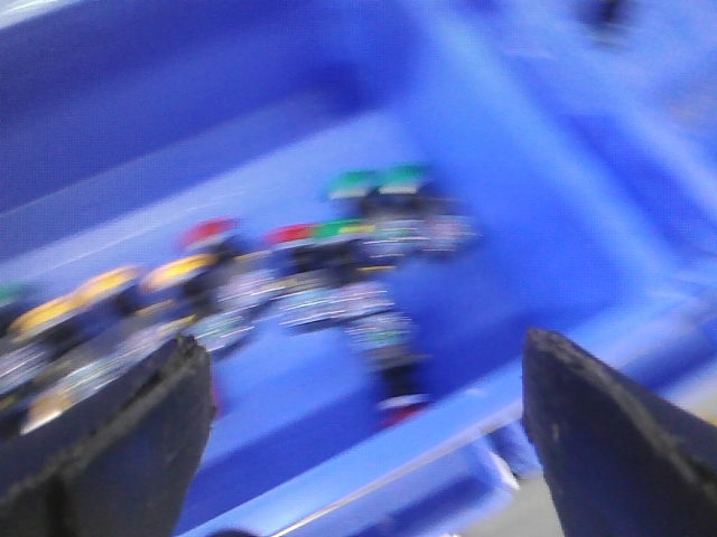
Between the spot at pixel column 156, row 370 and the spot at pixel column 487, row 96, the lens is nearest to the spot at pixel column 156, row 370.
Between the spot at pixel column 588, row 486 and the spot at pixel column 579, row 333, the lens is nearest to the spot at pixel column 588, row 486.
Between the spot at pixel column 46, row 280 and the spot at pixel column 699, row 218, the lens is nearest to the spot at pixel column 699, row 218.
From the lens, the spot at pixel column 194, row 215 is about 0.446m away.
